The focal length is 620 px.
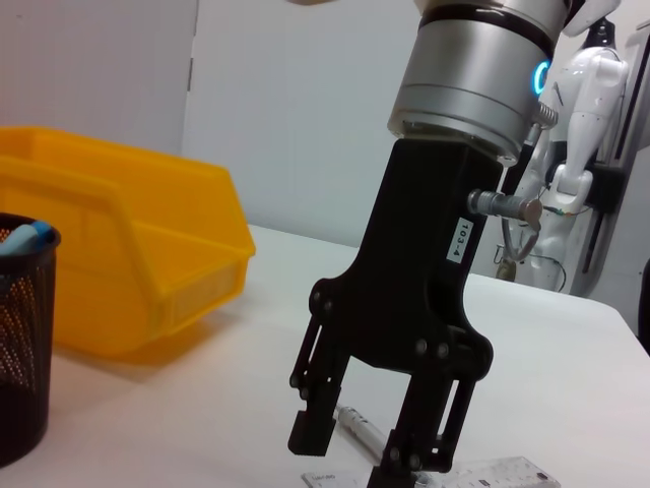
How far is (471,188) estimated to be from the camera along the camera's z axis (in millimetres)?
234

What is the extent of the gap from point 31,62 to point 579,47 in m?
1.948

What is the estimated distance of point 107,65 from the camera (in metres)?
0.670

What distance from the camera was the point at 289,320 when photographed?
529mm

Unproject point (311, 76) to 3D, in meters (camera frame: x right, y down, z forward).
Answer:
(-0.009, -0.220, 0.804)

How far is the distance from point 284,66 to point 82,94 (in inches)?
10.74

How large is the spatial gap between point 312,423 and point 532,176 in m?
2.019

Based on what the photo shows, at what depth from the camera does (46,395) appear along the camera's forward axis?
0.318 metres

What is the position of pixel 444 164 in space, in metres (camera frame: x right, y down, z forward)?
(0.048, -0.031, 0.233)

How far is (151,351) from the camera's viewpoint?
0.433 metres

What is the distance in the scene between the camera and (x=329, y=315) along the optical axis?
256 mm

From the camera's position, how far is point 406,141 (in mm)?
244

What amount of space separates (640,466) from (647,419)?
3.09 inches

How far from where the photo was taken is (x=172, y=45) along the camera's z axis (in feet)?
2.596

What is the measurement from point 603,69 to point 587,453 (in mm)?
1548

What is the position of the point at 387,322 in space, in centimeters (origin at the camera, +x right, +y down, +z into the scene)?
(2.7, 3.0, 23.9)

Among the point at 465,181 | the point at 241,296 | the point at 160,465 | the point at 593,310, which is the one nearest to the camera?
the point at 465,181

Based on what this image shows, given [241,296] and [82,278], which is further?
[241,296]

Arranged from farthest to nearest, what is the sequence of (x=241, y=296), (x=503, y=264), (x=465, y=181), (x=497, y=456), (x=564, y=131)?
(x=503, y=264)
(x=564, y=131)
(x=241, y=296)
(x=497, y=456)
(x=465, y=181)

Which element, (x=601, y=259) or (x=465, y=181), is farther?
(x=601, y=259)

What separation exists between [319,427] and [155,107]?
61.6 cm

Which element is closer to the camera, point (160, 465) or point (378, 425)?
point (160, 465)

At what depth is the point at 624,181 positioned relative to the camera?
5.926 feet
